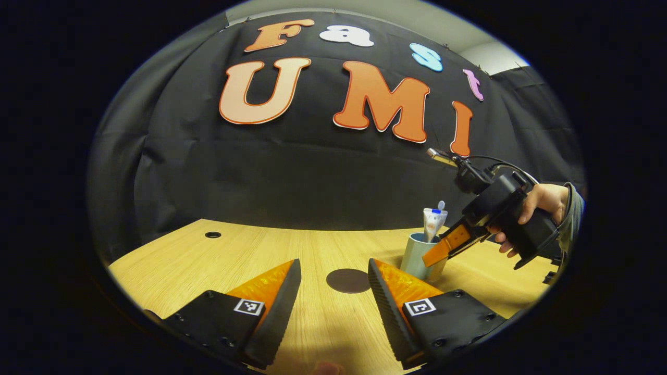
which is deeper the spot at (288, 92) or the coaster at (348, 279)
Answer: spot at (288, 92)
which is deeper the spot at (316, 183) or the cup at (415, 254)
Answer: spot at (316, 183)
which is deeper the spot at (330, 72) or the spot at (219, 197)
Answer: spot at (219, 197)
